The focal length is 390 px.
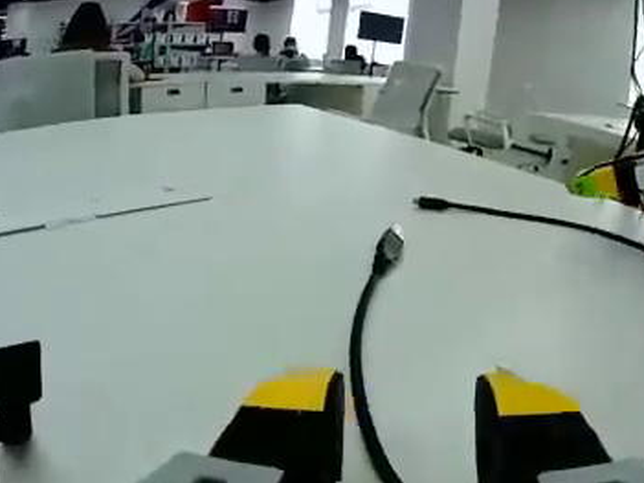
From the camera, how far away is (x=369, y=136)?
0.677 metres

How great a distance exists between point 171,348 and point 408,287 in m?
0.150

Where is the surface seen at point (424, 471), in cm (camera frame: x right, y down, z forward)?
(3.4, 9.0, 12.8)

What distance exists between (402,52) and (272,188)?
4.472 meters

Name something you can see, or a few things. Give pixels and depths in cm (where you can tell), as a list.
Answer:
- white desk [155,287]: 23.2 cm
- black charging cable [360,379]
- thin white strip [72,217]: 30.6 cm

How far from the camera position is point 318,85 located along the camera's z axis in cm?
269.8

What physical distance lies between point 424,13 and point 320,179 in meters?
4.307

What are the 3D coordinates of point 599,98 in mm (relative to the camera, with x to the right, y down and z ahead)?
(3129, -1584, 3367)

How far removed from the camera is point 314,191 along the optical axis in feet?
1.309

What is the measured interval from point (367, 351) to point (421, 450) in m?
0.065

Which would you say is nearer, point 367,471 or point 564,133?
point 367,471

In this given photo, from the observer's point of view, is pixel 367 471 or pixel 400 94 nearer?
pixel 367 471

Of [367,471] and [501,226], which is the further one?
[501,226]

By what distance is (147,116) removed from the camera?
756mm

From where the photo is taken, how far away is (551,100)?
387.2 centimetres

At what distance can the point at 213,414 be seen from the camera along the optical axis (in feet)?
0.499

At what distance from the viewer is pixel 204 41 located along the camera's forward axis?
4.743 m

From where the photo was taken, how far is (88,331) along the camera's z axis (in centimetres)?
18.6
